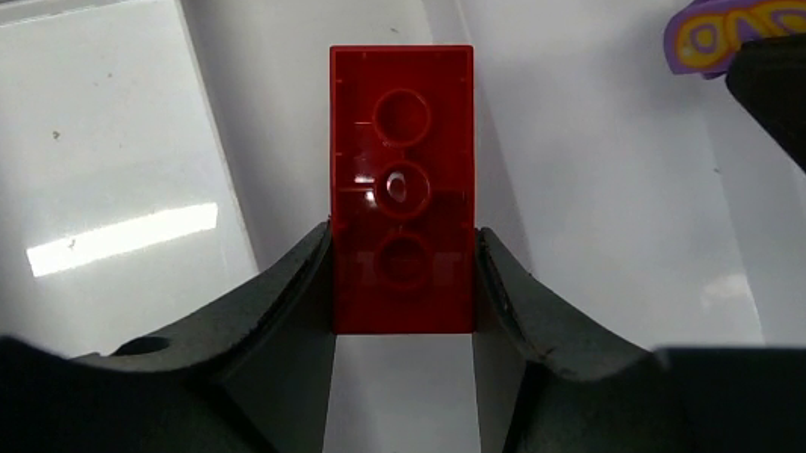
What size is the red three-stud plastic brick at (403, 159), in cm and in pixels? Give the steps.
Real span ≈ 6.2 cm
Edge pixels: (403, 47), (403, 332)
Apparent span = 332 − 47 = 285 px
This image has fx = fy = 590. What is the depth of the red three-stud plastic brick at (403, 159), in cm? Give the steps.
Distance from the camera = focal length × real span / apparent span = 590 × 6.2 / 285 = 12.8 cm
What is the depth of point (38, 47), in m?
0.18
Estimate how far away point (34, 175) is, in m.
0.18
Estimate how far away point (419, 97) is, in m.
0.13
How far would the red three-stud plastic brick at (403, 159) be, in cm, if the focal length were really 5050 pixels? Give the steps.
Distance from the camera = focal length × real span / apparent span = 5050 × 6.2 / 285 = 109.9 cm
